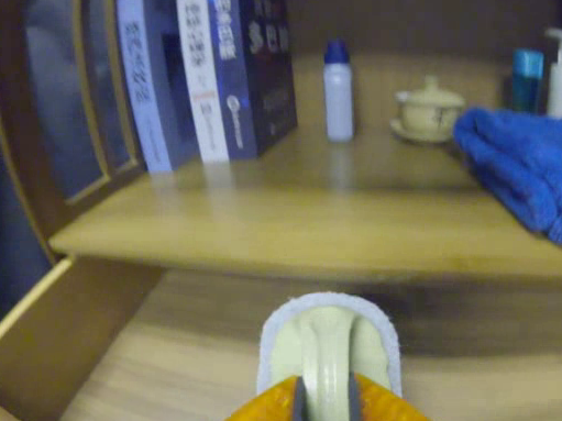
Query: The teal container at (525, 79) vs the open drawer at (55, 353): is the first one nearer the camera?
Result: No
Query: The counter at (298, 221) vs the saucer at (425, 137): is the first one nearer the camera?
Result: Yes
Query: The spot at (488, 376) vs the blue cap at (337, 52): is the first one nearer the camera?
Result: Yes
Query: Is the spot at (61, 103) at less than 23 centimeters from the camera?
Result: No
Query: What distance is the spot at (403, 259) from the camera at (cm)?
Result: Around 19.3 centimeters
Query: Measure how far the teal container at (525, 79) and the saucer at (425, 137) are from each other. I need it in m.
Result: Around 0.157 meters
